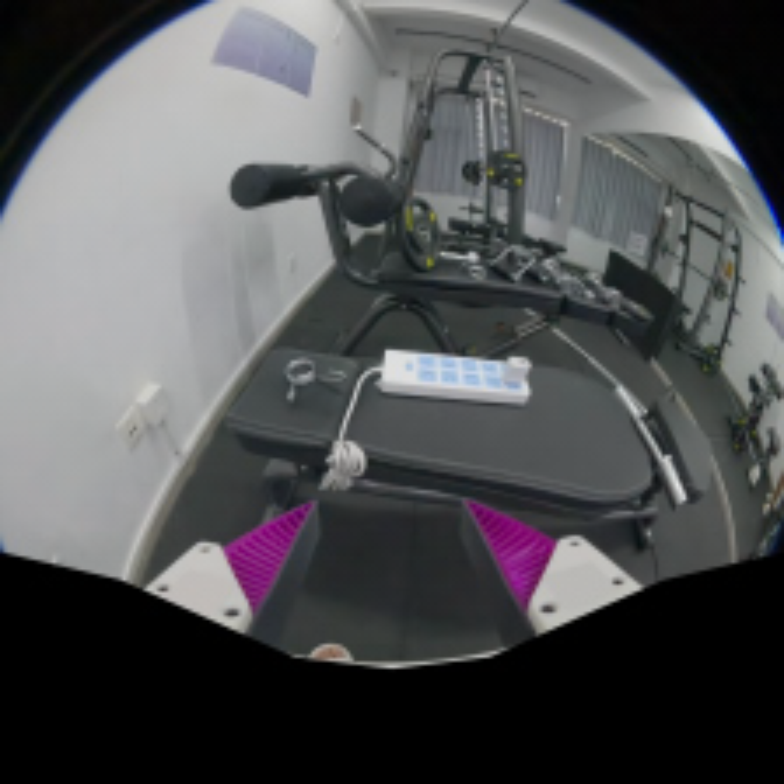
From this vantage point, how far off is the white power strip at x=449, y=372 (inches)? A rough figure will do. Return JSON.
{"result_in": 24}
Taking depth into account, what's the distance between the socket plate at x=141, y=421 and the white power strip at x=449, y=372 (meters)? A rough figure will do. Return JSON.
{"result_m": 0.83}
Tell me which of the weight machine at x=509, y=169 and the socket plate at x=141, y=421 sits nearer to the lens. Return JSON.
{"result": "socket plate"}
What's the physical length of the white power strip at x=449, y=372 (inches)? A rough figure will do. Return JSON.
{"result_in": 11}
